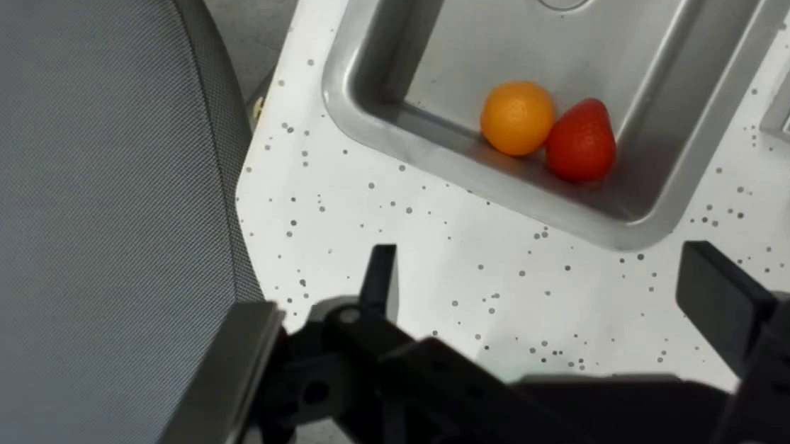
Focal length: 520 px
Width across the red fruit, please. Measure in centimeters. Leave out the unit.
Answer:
3.5
